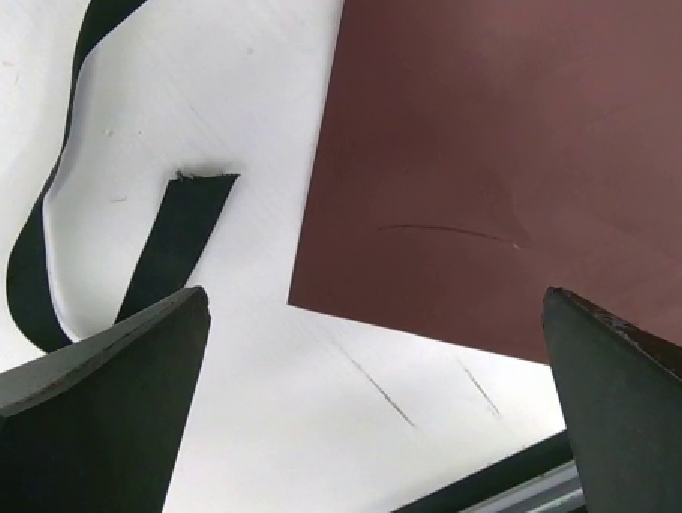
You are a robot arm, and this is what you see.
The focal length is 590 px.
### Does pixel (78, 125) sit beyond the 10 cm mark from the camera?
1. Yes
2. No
1.

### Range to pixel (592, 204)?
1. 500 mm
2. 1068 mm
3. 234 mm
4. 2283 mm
3.

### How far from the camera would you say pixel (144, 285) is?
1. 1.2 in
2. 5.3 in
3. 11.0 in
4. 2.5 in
3.

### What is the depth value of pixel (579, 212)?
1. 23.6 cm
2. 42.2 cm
1.

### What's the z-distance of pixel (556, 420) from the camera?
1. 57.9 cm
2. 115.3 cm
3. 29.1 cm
3.

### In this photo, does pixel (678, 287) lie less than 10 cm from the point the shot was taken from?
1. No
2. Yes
1.

